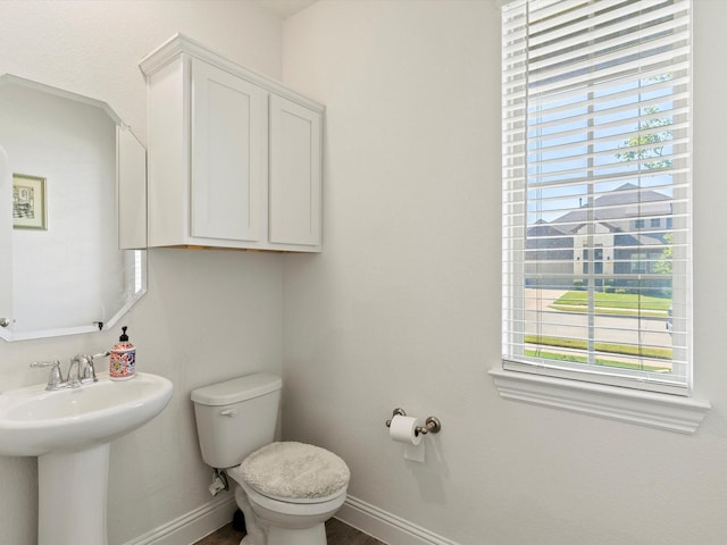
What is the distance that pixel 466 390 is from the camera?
65.5 inches

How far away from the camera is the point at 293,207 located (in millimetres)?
1987

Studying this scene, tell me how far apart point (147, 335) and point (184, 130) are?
2.89 feet

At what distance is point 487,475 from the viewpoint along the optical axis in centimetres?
161

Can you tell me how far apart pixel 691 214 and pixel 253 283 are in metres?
1.86

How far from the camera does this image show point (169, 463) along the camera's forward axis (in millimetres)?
1834

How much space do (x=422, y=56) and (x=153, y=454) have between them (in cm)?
211

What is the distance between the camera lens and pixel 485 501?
162 cm

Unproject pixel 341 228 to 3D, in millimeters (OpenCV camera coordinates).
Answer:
(-114, -224, 2076)

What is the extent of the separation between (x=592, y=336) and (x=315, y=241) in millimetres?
1316

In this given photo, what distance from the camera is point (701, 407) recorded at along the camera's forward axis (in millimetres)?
1182

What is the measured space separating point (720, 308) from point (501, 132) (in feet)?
2.98

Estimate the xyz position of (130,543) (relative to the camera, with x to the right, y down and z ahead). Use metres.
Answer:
(-0.98, 1.14, 1.70)

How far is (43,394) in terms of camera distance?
1.37 meters

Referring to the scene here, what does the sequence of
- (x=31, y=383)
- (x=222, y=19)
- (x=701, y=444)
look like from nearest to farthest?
(x=701, y=444) → (x=31, y=383) → (x=222, y=19)

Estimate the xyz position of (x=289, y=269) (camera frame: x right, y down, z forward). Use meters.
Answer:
(-0.42, -0.02, 2.30)

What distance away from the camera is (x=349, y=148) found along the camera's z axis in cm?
204

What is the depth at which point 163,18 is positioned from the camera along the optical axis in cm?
180

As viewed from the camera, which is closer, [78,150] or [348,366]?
[78,150]

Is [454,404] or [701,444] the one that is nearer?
[701,444]

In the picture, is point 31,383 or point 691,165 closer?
point 691,165

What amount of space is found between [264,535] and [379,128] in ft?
6.28

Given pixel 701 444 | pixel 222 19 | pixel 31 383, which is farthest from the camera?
pixel 222 19
